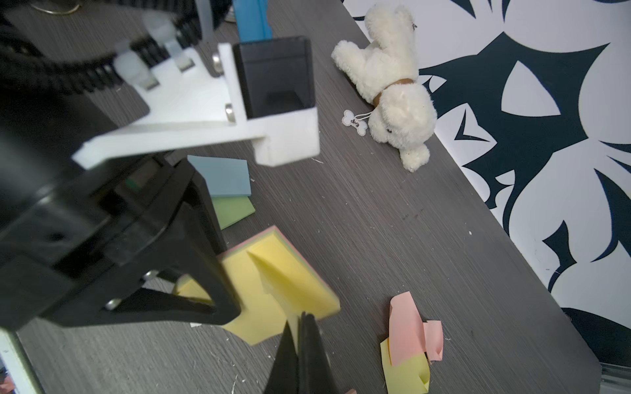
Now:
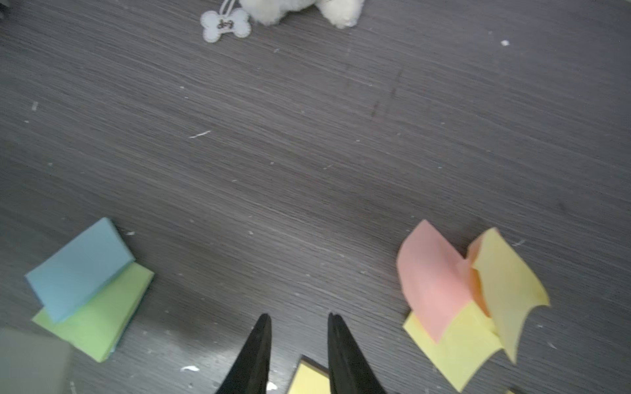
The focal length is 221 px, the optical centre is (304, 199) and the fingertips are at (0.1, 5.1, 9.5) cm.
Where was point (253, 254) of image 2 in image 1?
[314, 244]
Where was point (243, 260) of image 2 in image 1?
[307, 243]
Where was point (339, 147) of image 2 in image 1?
[382, 222]
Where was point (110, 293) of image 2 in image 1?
[223, 204]
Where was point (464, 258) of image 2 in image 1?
[422, 327]
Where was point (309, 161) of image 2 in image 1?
[364, 217]
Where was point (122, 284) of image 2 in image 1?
[232, 204]
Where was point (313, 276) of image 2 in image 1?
[340, 281]
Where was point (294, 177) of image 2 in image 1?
[354, 219]
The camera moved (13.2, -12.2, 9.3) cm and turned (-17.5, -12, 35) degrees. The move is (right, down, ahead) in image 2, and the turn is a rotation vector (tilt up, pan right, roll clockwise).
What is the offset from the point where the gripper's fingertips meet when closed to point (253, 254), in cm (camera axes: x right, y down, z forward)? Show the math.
Same point in image 1: (314, 244)
Lens distortion: small
With the camera's turn undone = (314, 244) rotated by (17.5, 12, -35) degrees = (363, 152)
Shift in x = 363 - 253 = 110 px
Pixels from centre = 363 - 304 = 59 px
Depth = (focal length · move right - pixels from centre · move ahead) / shift = (221 · 13.2 - 59 · 9.3) / 110 = (2917.2 - 548.7) / 110 = 2368.5 / 110 = 21.5 cm
Right of the camera ≈ -4.9 cm
Down from the camera ≈ 5.1 cm
From the fingertips = (right, down, depth) - fingertips = (-4.9, 5.1, 21.5) - (0.1, 5.1, 9.5) = (-5.0, 0.0, 12.0) cm
Is that point where the fingertips would close? no
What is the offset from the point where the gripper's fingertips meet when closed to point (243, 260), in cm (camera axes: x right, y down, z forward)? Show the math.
Same point in image 1: (307, 243)
Lens distortion: small
With the camera's turn undone = (307, 243) rotated by (17.5, 12, -35) degrees = (356, 155)
Shift in x = 356 - 243 = 113 px
Pixels from centre = 356 - 304 = 52 px
Depth = (focal length · move right - pixels from centre · move ahead) / shift = (221 · 13.2 - 52 · 9.3) / 113 = (2917.2 - 483.6) / 113 = 2433.6 / 113 = 21.5 cm
Right of the camera ≈ -6.0 cm
Down from the camera ≈ 5.6 cm
From the fingertips = (right, down, depth) - fingertips = (-6.0, 5.6, 21.5) - (0.1, 5.1, 9.5) = (-6.1, 0.5, 12.0) cm
Is that point where the fingertips would close? no
